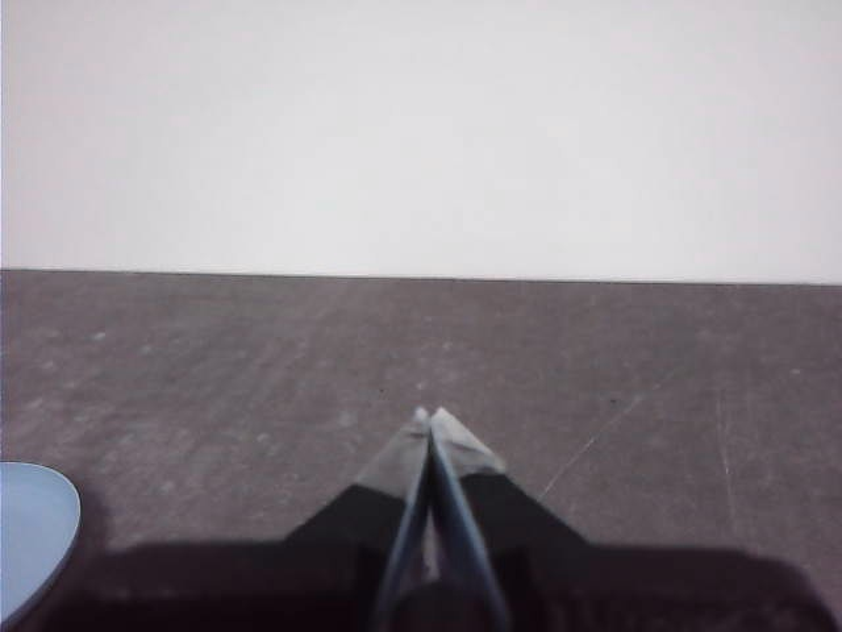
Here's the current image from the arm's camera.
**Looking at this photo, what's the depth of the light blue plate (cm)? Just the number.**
45.1

